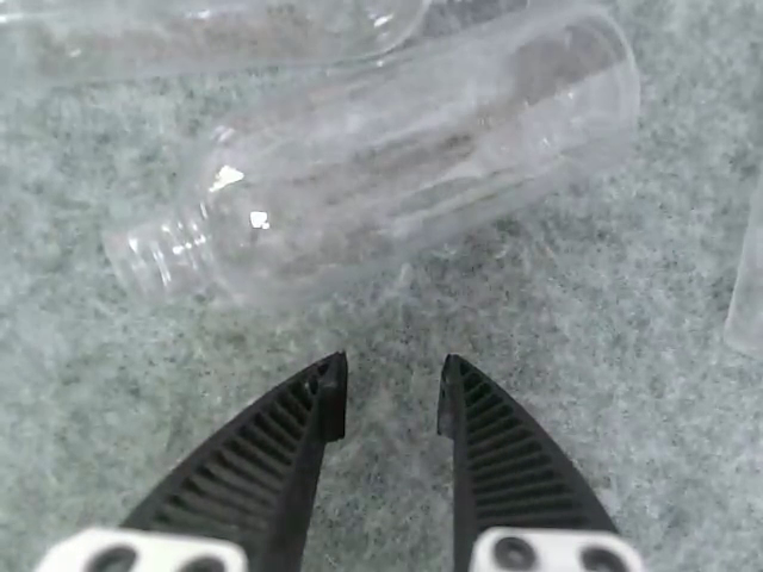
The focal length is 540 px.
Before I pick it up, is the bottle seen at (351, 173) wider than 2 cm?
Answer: yes
